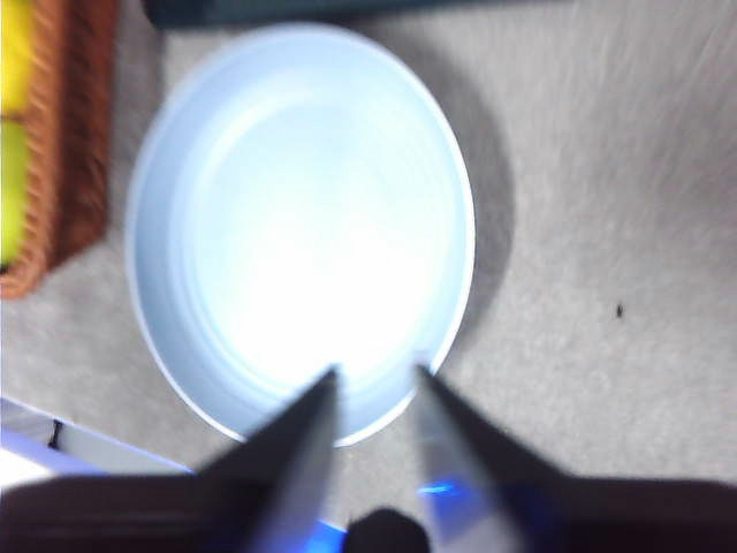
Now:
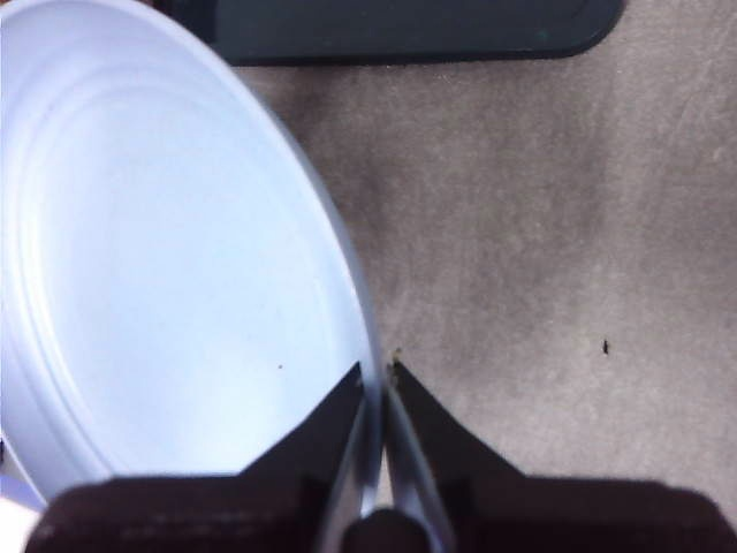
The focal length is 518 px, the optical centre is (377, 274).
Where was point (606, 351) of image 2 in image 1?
[619, 316]
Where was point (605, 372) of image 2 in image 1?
[618, 338]
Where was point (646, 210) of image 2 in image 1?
[664, 160]
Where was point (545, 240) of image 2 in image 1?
[553, 198]
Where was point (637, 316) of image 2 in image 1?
[654, 277]
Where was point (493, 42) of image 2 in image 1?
out of view
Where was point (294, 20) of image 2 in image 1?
out of view
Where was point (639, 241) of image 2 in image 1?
[656, 195]
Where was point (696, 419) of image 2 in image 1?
[717, 387]
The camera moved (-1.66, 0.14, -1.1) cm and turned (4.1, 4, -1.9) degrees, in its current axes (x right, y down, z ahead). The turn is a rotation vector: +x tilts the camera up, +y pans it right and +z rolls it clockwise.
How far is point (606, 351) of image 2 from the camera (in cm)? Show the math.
Match in image 1: (619, 316)
Lens distortion: small
Without the rotation = (619, 316) rotated by (-4.1, -4, 1.9) degrees = (576, 359)
Parallax in x = 576 - 606 = -30 px
Pixels from centre = 576 - 377 = 199 px
Depth = (focal length * move right - pixels from centre * move ahead) / parallax = (518 * (-1.66) - 199 * (-1.1)) / (-30) = (-859.88 - (-218.9)) / (-30) = -640.98 / (-30) = 21.4 cm
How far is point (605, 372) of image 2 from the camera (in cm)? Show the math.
Match in image 1: (618, 338)
Lens distortion: small
Without the rotation = (618, 338) rotated by (-4.1, -4, 1.9) degrees = (575, 381)
Parallax in x = 575 - 605 = -30 px
Pixels from centre = 575 - 377 = 198 px
Depth = (focal length * move right - pixels from centre * move ahead) / parallax = (518 * (-1.66) - 198 * (-1.1)) / (-30) = (-859.88 - (-217.8)) / (-30) = -642.08 / (-30) = 21.4 cm
